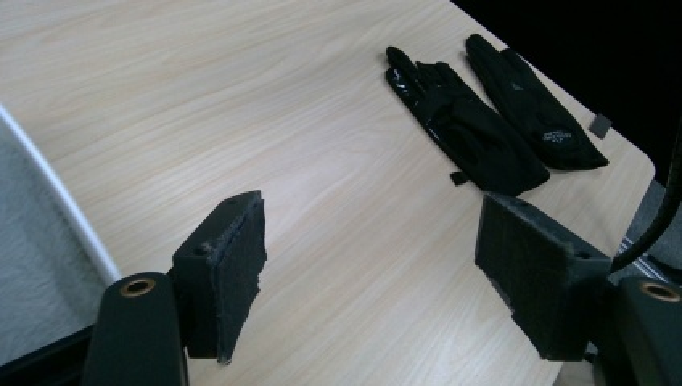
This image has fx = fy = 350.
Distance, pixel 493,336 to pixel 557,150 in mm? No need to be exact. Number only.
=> 226
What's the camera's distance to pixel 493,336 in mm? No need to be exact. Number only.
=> 266
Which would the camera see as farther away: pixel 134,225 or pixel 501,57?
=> pixel 501,57
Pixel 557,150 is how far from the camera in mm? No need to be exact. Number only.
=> 377
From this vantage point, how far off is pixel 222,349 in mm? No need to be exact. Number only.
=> 73
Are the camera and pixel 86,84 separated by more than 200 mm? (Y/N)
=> Y
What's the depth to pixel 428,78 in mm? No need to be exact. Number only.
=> 384
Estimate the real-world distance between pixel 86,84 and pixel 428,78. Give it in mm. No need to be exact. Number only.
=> 326
